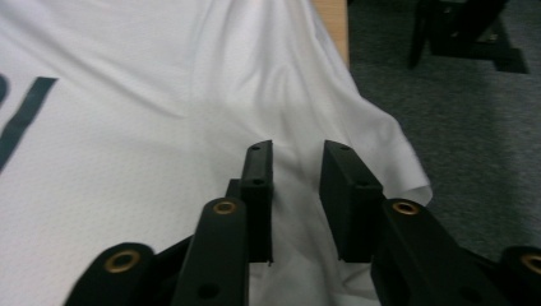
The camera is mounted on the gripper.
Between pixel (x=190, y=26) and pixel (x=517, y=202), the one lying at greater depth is pixel (x=517, y=202).
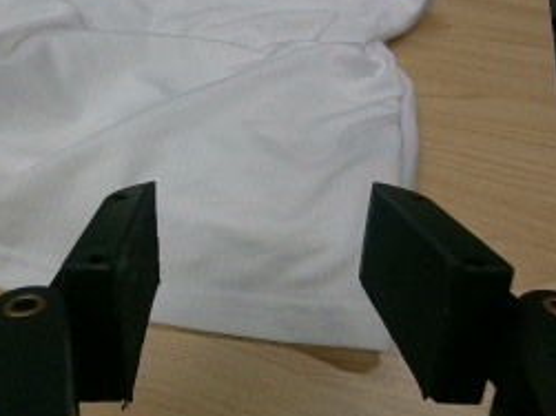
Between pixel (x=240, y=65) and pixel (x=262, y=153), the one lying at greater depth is pixel (x=240, y=65).
